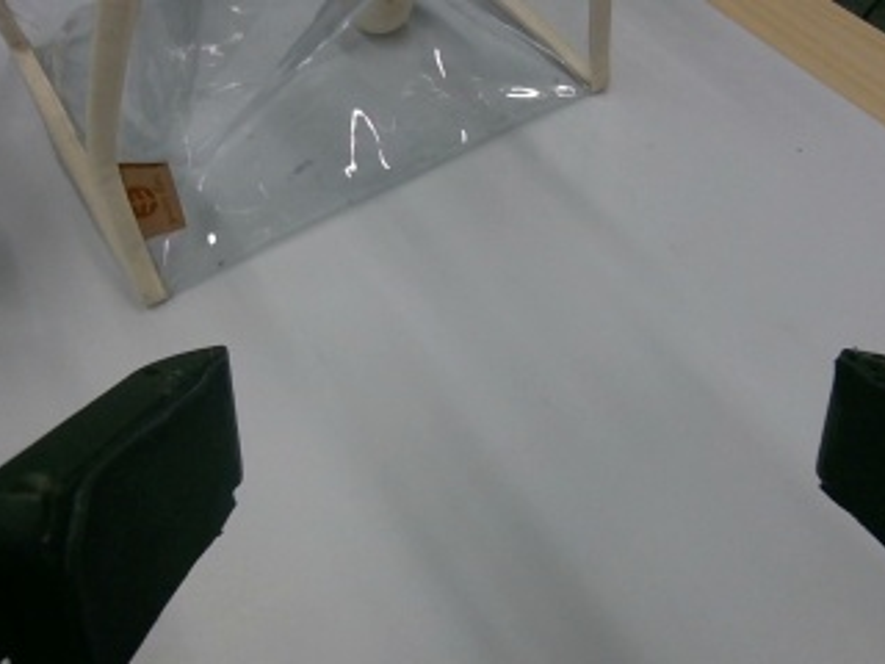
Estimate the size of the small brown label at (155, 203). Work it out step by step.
True size ≈ 2.9 cm
Opposite edges: (142, 163), (165, 234)
Size in the image = √((165 - 142)² + (234 - 163)²) = 75 px
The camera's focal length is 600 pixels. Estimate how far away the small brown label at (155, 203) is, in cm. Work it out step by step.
Depth = focal length × true size / size in the image = 600 × 2.9 / 75 = 23.2 cm
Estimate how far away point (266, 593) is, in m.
0.197
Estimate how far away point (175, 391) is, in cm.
7.3
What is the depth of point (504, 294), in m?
0.254
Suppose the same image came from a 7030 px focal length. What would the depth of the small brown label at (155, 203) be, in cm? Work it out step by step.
Depth = focal length × true size / size in the image = 7030 × 2.9 / 75 = 271.8 cm
